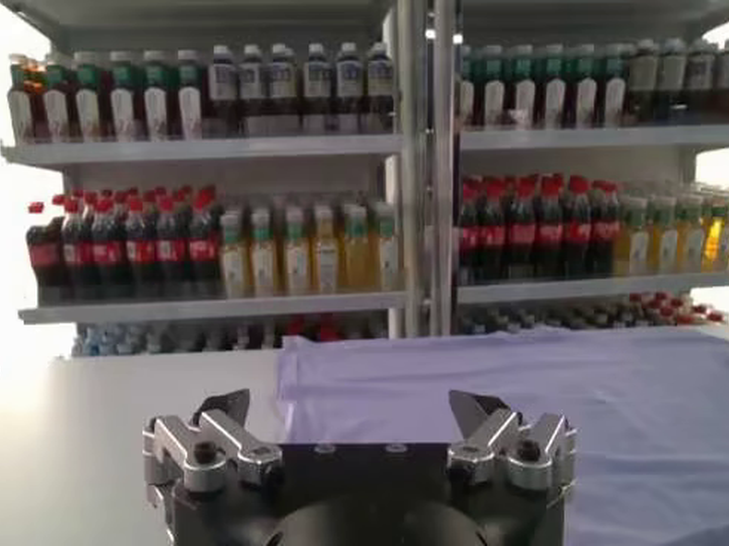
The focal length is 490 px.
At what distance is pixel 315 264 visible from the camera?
1159mm

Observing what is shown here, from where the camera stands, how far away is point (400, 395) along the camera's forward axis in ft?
1.64

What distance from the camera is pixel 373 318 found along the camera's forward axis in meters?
1.42

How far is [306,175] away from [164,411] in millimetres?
1084

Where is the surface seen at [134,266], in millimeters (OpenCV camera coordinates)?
(-531, -16, 1085)

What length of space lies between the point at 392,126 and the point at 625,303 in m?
0.91

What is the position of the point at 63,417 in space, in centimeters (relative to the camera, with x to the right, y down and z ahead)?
(-29.0, 13.9, 44.2)

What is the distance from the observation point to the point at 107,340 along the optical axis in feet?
4.08

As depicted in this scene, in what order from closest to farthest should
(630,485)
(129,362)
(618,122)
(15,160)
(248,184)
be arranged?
(630,485) → (129,362) → (15,160) → (618,122) → (248,184)

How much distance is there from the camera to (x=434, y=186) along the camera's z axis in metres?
1.04

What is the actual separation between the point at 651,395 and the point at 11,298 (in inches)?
73.89

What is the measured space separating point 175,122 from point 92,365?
705 mm

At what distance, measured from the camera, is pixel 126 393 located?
1.610ft

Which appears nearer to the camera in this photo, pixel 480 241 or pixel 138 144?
pixel 138 144

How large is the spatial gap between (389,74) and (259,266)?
0.53 m

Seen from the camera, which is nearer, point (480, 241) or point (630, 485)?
point (630, 485)

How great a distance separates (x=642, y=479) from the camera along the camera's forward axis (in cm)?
36.9

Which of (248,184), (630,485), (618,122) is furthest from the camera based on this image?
(248,184)

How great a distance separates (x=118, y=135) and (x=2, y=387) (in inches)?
28.62

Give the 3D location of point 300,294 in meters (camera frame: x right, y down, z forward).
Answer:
(-0.154, 0.051, 1.155)

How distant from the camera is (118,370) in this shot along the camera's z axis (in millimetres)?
548

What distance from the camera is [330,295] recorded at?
45.35 inches

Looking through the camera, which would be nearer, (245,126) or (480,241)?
(245,126)
